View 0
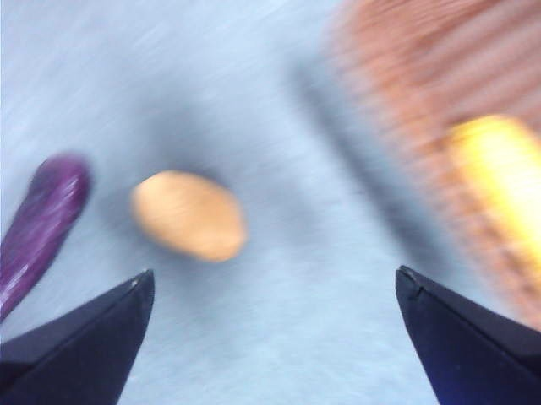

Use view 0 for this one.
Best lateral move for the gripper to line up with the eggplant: left.
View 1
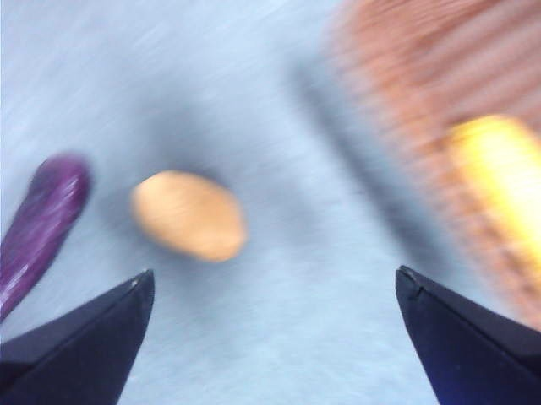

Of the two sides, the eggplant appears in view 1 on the left.
